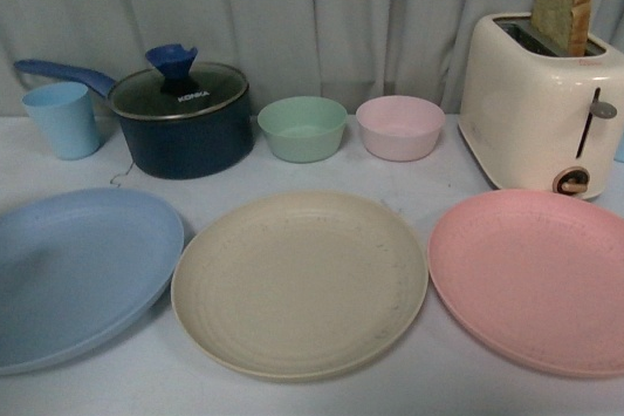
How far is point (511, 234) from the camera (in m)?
0.486
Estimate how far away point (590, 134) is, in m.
0.462
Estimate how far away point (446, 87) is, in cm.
66.7
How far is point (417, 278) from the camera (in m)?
0.409
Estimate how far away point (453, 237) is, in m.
0.471
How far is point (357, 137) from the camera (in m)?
0.641
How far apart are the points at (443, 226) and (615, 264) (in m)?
0.174
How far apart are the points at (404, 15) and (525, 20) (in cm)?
15.3
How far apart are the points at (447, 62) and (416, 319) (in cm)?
40.2
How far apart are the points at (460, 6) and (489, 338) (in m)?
0.429
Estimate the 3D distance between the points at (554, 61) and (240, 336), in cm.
41.8
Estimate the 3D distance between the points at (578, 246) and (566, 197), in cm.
5.5
